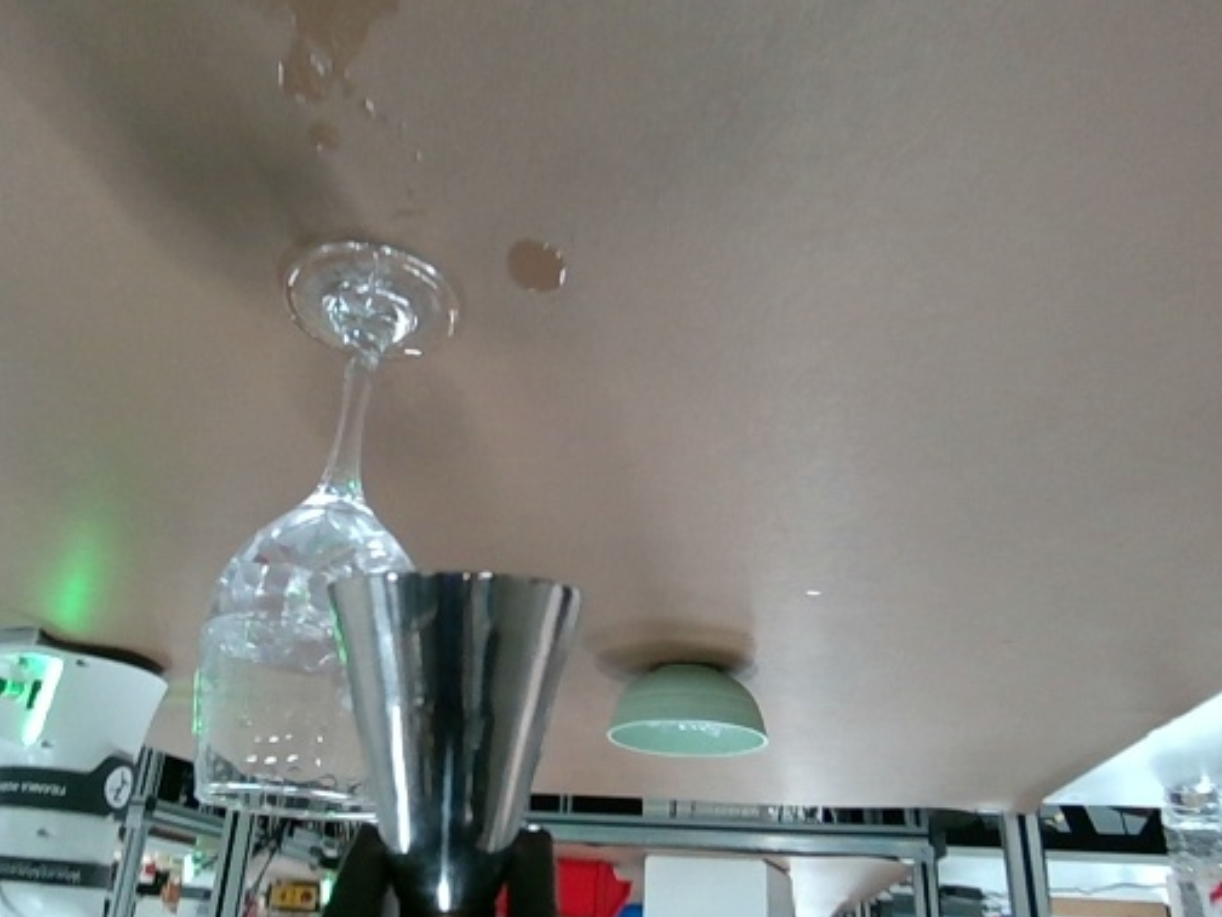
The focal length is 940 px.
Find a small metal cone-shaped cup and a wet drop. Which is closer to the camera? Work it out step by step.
Small metal cone-shaped cup: at (457, 656), depth ≈ 13.2 cm
Wet drop: at (537, 263), depth ≈ 34.4 cm
Comparison: 13.2 < 34.4
Closer: small metal cone-shaped cup
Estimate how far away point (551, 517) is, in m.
0.542
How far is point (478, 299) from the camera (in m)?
0.366
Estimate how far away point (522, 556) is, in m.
0.599
